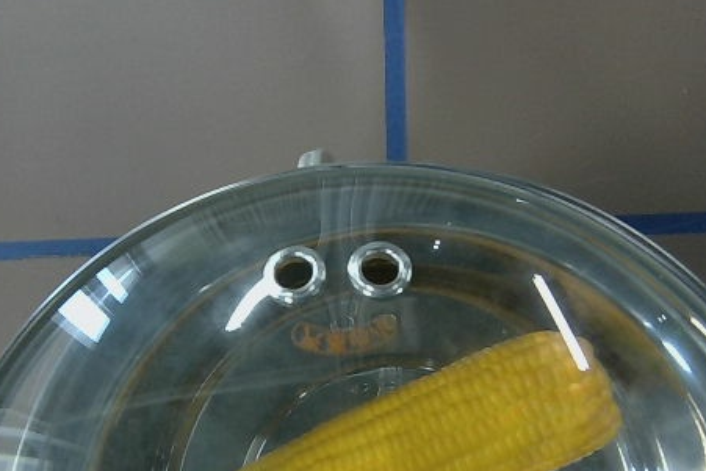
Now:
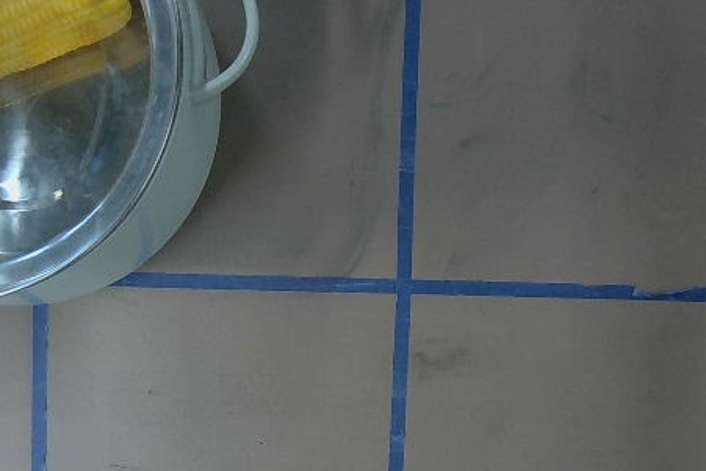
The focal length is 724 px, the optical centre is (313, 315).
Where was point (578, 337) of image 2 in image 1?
out of view
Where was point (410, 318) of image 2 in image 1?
out of view
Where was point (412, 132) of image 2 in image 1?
out of view
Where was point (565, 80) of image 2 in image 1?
out of view
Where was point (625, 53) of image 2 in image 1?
out of view
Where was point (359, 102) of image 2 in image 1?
out of view
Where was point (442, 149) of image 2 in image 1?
out of view
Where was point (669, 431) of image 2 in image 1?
out of view
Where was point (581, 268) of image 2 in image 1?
out of view
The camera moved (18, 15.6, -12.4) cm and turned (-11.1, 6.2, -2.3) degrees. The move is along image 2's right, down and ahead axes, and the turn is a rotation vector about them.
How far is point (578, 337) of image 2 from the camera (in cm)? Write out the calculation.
Same point in image 1: out of view, so can't triangulate
Depth ≈ 48.4 cm
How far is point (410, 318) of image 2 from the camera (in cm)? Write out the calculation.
Same point in image 1: out of view, so can't triangulate
Depth ≈ 48.4 cm
